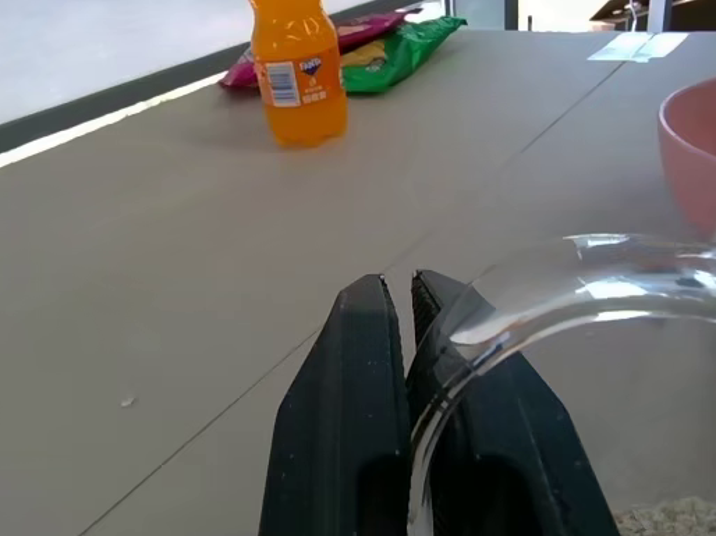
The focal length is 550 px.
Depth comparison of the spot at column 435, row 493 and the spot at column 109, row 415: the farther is the spot at column 109, row 415.
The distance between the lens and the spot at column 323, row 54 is 384 mm.
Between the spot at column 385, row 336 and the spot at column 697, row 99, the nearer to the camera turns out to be the spot at column 385, row 336.
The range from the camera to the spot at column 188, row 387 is 213 mm.
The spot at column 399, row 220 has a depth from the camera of 301 mm.
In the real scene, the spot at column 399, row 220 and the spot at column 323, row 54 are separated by 158 mm, point to point.
